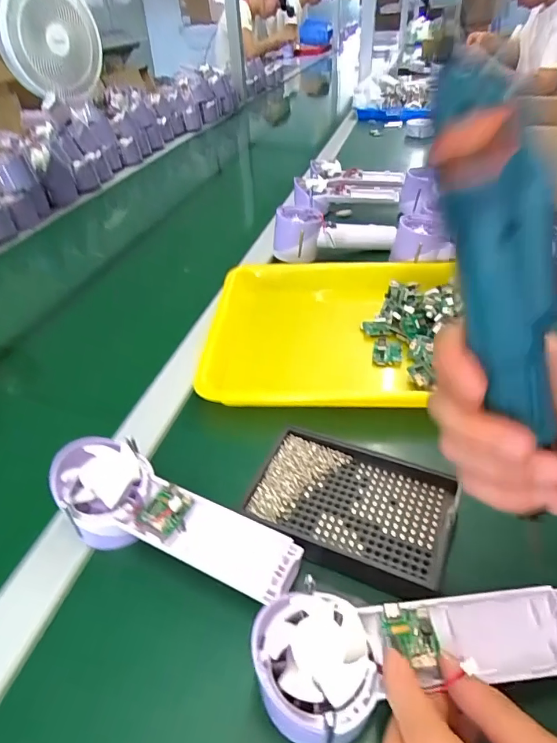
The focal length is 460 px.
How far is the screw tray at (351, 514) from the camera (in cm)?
32.8
